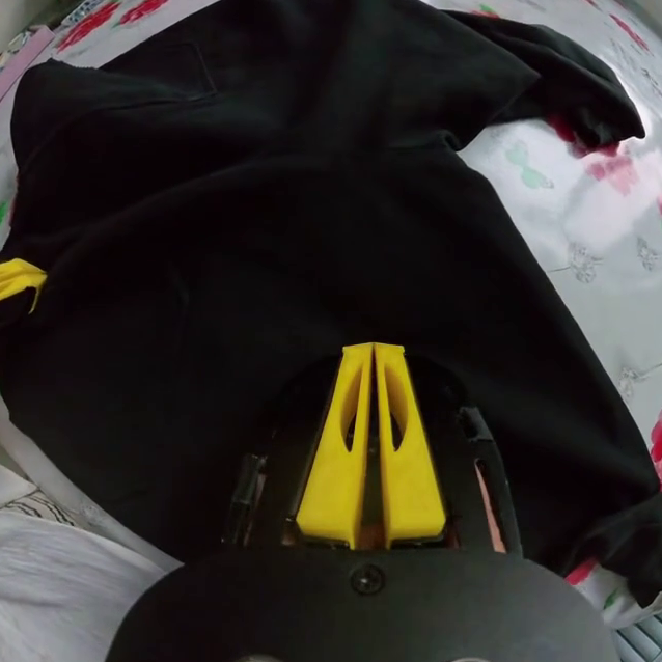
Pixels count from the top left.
Work out how far point (132, 144) is from the camera's viewpoint. Measure in centimeters. Answer in a sentence.
Answer:
The depth of point (132, 144) is 14.2 cm.
Which one is closer to the lens, point (172, 439) or point (520, 162), in this image? Answer in a sentence.
Answer:
Point (172, 439) and point (520, 162) differ in depth, and the closer of them is point (172, 439).
Distance of point (140, 253) from the lens in centimeters? Answer in a sentence.
Answer:
Along the camera's viewing axis, point (140, 253) is 16.5 cm out.
Out of point (190, 322) and point (535, 185), which one is the farther away? Answer in a sentence.
Answer:
Of point (190, 322) and point (535, 185), the more remote from the camera is point (535, 185).
